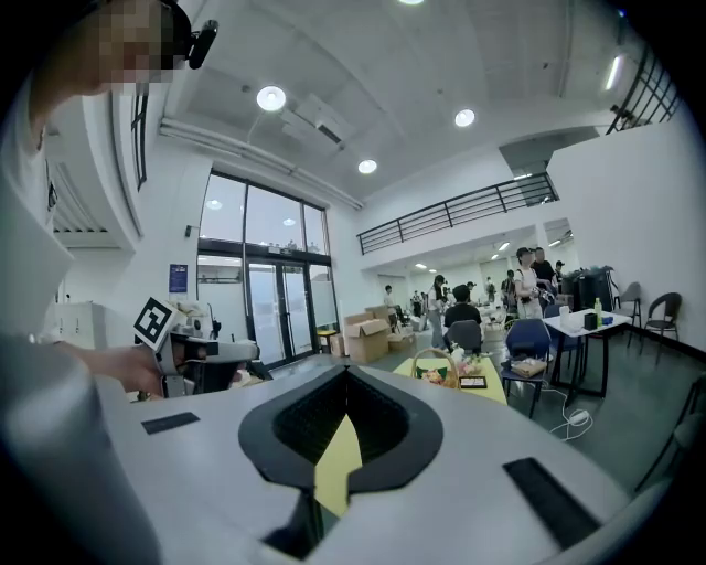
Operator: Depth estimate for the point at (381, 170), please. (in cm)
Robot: approximately 451.6 cm
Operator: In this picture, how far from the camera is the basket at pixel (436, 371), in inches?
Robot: approximately 20.7 in
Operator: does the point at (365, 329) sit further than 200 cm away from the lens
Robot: yes
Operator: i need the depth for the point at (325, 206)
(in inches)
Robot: approximately 197.3 in
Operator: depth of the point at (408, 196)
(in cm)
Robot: approximately 466.9 cm
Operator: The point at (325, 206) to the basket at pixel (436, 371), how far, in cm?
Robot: approximately 538.6 cm
